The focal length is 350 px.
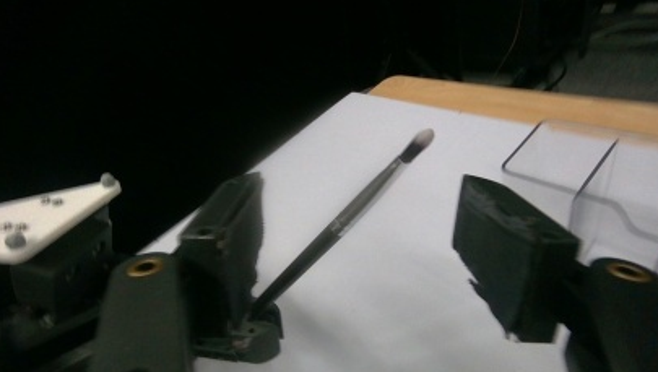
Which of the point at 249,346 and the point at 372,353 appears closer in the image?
the point at 249,346

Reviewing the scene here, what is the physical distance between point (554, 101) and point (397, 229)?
283 millimetres

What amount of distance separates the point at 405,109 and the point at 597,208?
338mm

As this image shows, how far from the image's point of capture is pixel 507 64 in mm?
1507

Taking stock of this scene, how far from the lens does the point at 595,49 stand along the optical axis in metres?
1.562

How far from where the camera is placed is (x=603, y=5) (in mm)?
1758

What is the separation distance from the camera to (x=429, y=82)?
0.581 m

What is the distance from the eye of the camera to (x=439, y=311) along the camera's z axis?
0.899ft

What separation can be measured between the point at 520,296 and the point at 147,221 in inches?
41.64

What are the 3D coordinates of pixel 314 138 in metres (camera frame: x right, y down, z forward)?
(-0.021, -0.070, 0.521)

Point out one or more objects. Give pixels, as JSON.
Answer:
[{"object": "small soft tuft", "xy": [419, 138]}]

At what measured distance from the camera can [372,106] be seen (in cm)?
53.9

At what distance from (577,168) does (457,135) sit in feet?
0.623

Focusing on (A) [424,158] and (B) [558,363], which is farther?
(A) [424,158]

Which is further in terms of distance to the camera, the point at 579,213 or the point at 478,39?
the point at 478,39

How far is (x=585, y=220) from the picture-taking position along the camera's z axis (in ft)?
0.656

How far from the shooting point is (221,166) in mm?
1114

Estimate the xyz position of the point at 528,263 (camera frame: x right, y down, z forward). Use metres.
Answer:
(0.039, 0.015, 0.070)
